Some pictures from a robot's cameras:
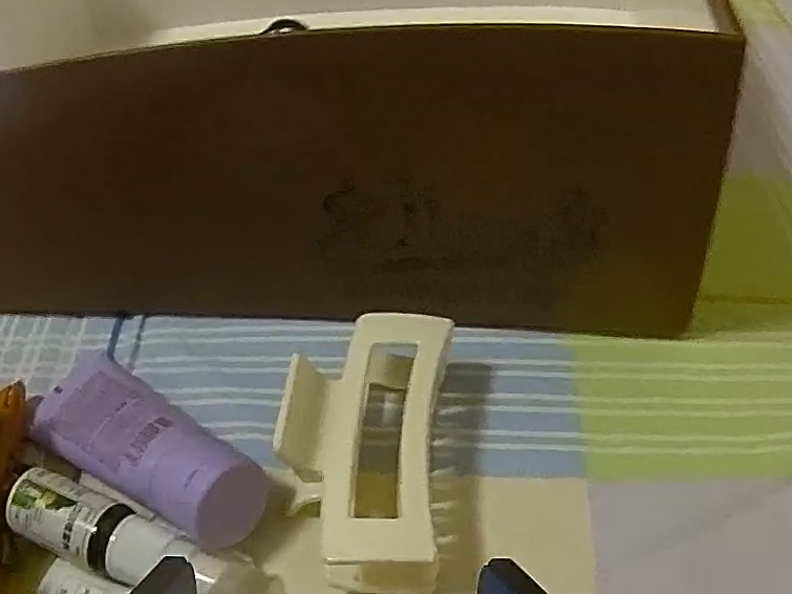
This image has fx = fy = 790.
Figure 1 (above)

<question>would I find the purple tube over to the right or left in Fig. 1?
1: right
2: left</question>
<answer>2</answer>
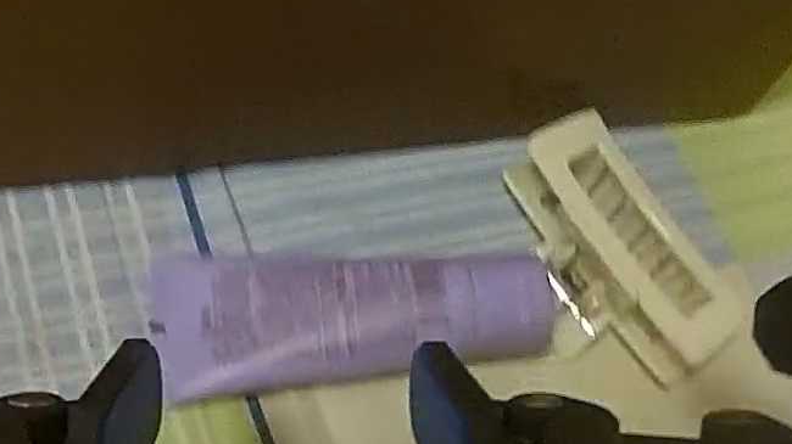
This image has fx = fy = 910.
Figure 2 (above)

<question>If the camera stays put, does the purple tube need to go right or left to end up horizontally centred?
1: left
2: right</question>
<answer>2</answer>
